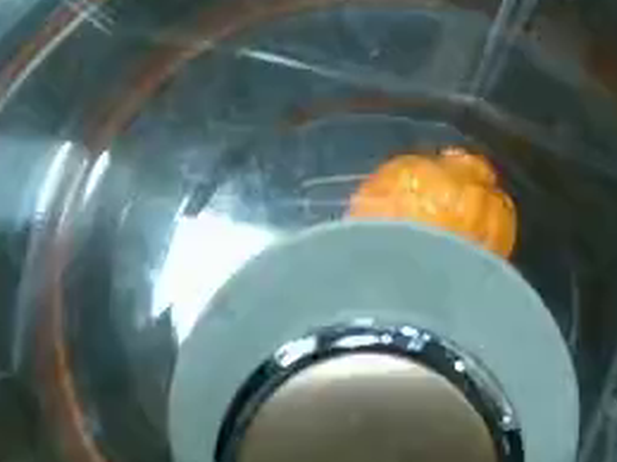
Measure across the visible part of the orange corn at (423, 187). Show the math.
True size ≈ 3.7 cm
Endpoints: (371, 174), (516, 212)
Size in the image = √((516 - 371)² + (212 - 174)²) = 150 px
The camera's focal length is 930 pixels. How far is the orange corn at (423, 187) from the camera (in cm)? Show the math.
Distance = focal length × true size / size in the image = 930 × 3.7 / 150 = 22.9 cm
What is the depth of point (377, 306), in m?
0.147
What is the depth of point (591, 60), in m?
0.212
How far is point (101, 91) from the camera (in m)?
0.209
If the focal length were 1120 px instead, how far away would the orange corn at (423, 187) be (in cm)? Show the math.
Distance = focal length × true size / size in the image = 1120 × 3.7 / 150 = 27.6 cm
